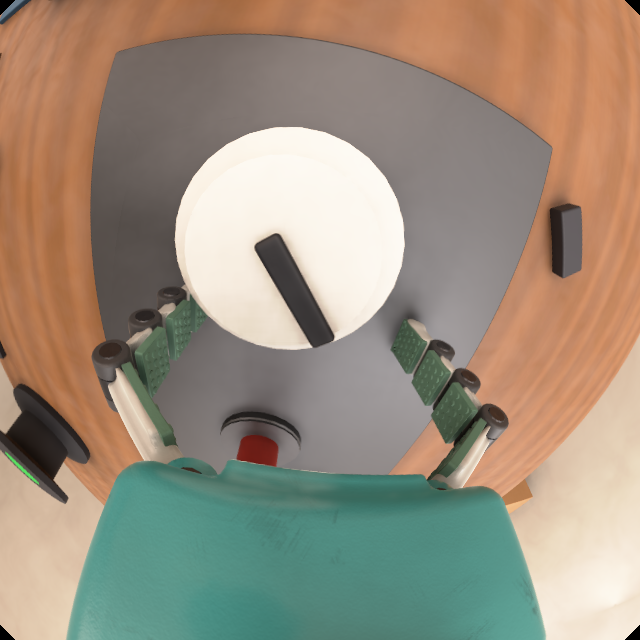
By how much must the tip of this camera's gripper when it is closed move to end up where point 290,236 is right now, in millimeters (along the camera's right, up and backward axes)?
(-4, 19, 83)

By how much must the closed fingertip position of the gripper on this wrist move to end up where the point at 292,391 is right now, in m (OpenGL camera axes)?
(-0.015, -0.052, -0.027)

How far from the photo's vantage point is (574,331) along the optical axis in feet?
0.559

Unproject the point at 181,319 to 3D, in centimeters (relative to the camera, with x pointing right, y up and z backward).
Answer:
(-5.9, 0.0, -10.3)

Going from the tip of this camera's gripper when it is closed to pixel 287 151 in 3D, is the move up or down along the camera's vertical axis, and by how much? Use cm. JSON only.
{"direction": "up", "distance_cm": 4.1}

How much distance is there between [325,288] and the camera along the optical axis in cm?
7.4

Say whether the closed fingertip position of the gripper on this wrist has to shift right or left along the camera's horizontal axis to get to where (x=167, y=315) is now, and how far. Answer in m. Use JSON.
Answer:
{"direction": "left", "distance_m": 0.059}

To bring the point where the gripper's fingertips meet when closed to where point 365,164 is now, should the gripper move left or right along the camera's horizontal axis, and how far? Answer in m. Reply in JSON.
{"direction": "right", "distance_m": 0.017}

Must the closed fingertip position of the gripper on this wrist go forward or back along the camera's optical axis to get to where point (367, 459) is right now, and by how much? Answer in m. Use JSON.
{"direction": "forward", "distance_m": 0.073}

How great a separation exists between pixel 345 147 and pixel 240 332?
0.064 metres

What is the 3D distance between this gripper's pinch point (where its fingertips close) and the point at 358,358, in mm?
41

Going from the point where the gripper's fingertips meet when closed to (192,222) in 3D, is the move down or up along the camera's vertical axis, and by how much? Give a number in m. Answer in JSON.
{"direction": "up", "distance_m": 0.024}

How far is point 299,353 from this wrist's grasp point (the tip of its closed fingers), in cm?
2.8

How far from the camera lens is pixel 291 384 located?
174 millimetres

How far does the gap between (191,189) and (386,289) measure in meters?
0.070

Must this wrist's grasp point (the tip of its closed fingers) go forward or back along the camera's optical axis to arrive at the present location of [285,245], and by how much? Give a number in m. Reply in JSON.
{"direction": "back", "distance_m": 0.084}

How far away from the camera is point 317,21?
0.076 metres

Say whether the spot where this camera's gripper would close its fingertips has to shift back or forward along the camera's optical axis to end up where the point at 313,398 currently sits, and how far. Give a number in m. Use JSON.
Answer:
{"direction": "forward", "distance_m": 0.031}

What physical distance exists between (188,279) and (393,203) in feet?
0.230

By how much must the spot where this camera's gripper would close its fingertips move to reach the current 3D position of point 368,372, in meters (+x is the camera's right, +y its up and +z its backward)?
(0.035, -0.037, -0.019)
